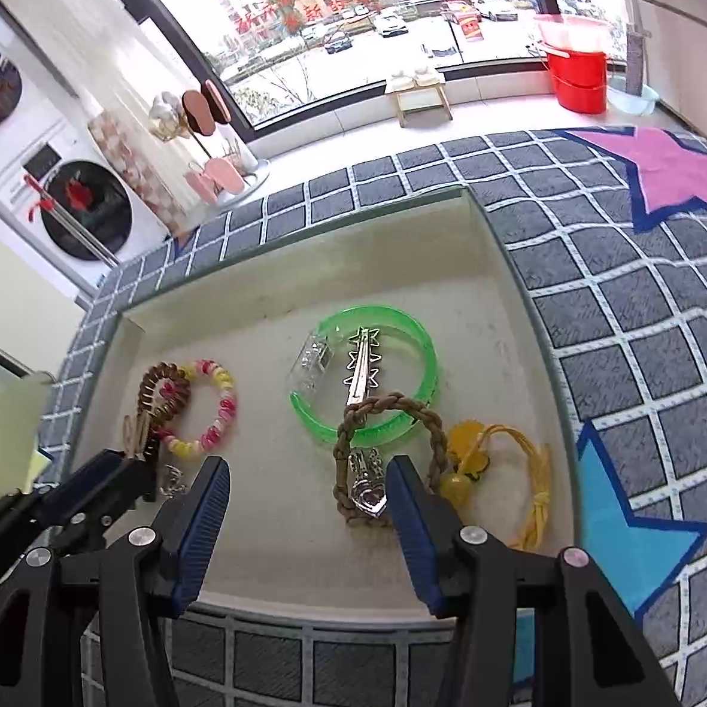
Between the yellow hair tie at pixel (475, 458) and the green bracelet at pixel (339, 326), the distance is 9.8cm.
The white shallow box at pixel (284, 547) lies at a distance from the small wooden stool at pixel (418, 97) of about 179.6cm.
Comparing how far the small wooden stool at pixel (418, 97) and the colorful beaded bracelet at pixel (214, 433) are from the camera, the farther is the small wooden stool.
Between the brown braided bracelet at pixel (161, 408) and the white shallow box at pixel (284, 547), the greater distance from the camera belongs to the brown braided bracelet.
